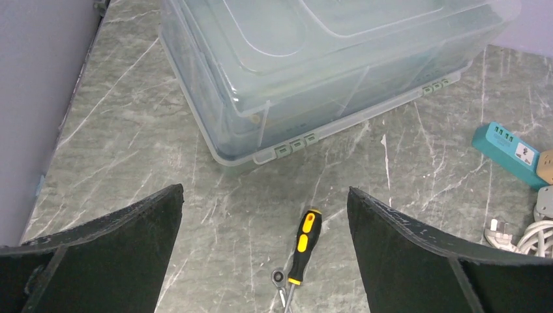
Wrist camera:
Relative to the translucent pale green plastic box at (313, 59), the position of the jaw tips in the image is lower.
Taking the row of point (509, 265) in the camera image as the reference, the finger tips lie above it.
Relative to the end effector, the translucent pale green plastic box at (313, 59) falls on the right.
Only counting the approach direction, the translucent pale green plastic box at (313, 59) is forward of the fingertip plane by 14.9 centimeters.
